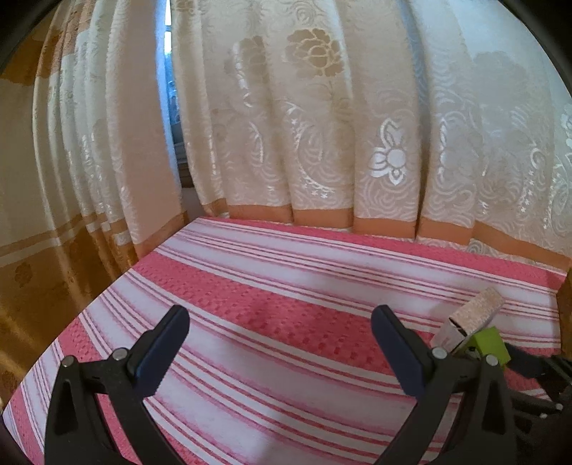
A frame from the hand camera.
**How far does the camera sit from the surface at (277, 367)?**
154 mm

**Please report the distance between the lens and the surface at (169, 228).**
373 mm

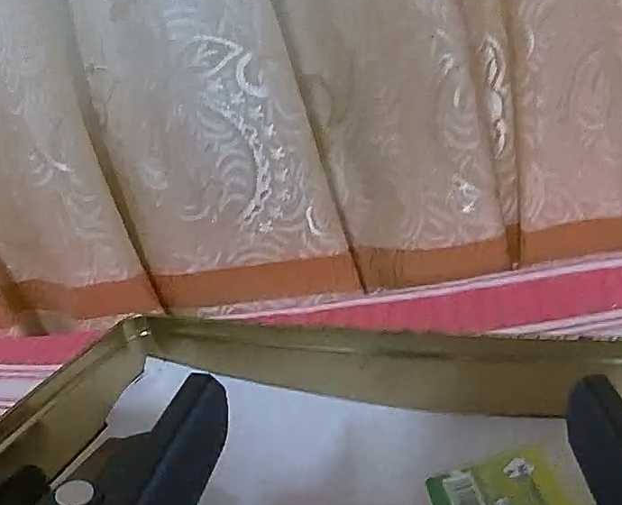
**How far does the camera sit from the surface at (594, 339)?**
199 mm

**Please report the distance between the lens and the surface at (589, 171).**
333 mm

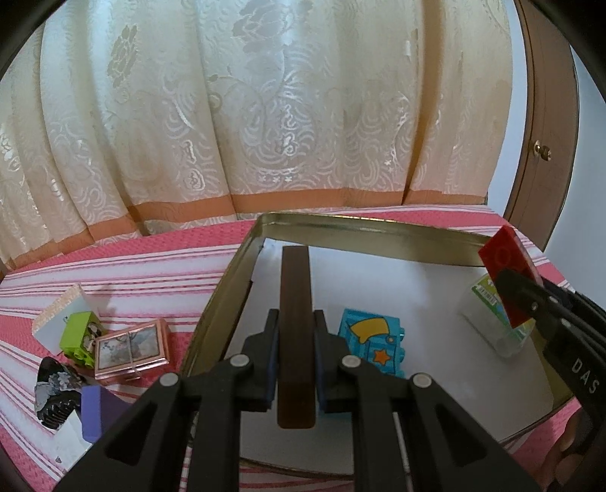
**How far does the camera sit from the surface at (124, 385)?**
123 mm

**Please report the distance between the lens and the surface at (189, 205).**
283 mm

